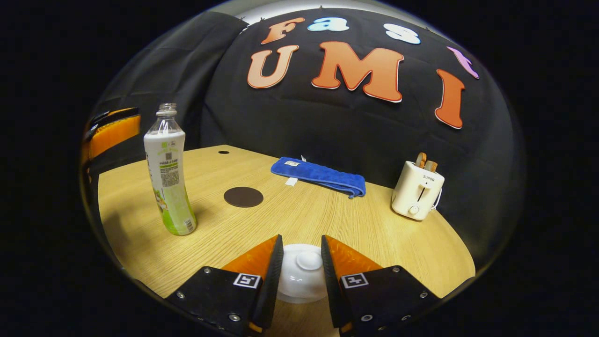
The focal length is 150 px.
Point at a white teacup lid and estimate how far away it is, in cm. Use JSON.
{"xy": [303, 271], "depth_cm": 9.6}
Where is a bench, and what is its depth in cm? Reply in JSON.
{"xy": [299, 215], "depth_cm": 28.9}
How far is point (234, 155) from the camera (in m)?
0.602
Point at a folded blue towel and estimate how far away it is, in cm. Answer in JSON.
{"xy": [320, 175], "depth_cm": 47.5}
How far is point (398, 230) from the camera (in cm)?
25.7
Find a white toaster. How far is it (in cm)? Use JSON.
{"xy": [417, 189], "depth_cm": 28.3}
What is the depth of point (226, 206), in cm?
27.0
